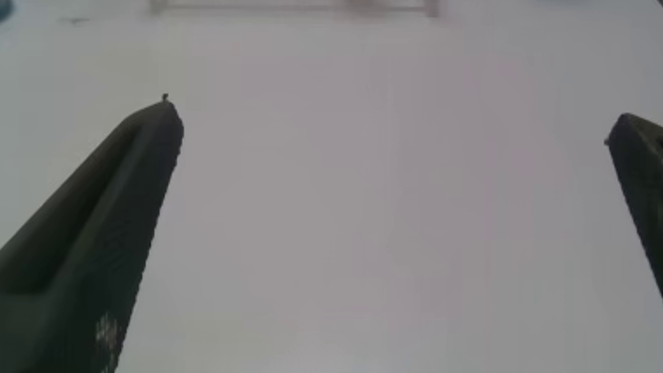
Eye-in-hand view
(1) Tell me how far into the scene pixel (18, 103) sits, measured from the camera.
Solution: around 38.8 centimeters
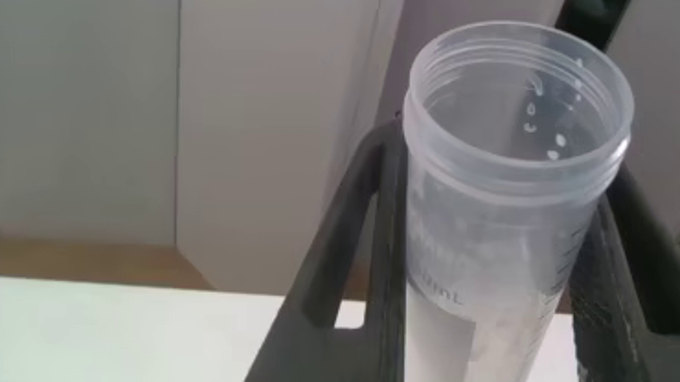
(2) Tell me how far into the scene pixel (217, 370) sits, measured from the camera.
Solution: around 34.8 centimeters
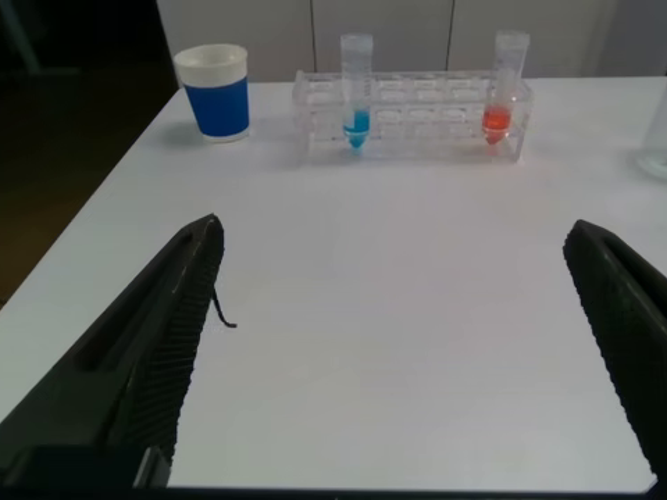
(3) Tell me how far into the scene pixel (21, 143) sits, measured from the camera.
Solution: around 229.4 centimeters
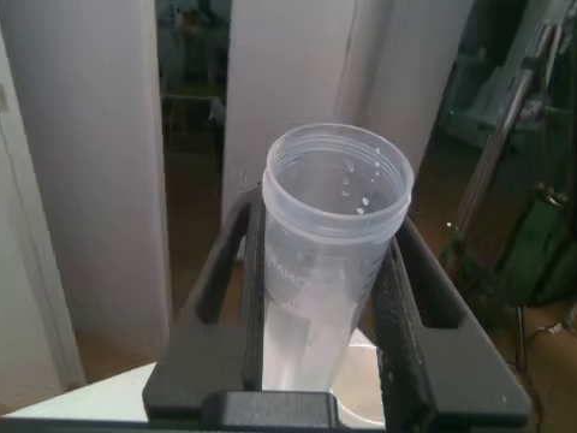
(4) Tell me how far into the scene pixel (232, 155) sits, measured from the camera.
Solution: around 136.3 centimeters
